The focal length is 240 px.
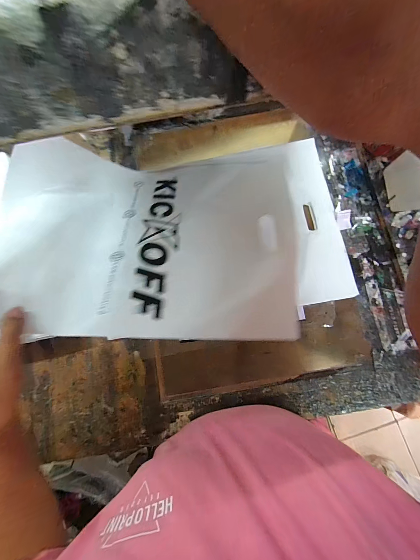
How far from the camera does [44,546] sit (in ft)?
0.916

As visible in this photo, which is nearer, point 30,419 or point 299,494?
point 299,494

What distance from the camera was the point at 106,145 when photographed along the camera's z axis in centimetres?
54.5

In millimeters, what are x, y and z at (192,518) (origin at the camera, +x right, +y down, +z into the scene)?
(-15, 208, 206)

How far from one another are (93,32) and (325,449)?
0.352 m

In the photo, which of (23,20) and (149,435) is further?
(149,435)

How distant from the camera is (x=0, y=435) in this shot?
26.2 centimetres

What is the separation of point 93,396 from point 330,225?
1.936ft

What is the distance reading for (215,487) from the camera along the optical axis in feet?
0.764

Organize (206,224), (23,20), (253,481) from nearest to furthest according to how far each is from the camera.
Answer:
1. (23,20)
2. (253,481)
3. (206,224)

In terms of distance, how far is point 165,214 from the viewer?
406 millimetres

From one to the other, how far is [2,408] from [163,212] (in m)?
0.338

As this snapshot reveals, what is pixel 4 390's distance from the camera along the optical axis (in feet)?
0.879

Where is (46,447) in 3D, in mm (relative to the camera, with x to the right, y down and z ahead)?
(-306, 312, 437)

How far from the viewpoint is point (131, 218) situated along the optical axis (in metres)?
0.410

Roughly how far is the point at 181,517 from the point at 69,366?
1.196 feet

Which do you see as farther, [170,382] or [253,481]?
[170,382]

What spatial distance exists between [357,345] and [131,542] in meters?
0.450

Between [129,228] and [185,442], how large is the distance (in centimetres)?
33.2

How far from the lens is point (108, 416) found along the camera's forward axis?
1.470 feet

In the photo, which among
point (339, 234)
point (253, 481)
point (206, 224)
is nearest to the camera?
point (253, 481)

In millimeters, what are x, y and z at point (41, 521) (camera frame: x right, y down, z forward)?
(-205, 294, 285)

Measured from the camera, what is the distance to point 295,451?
255 mm
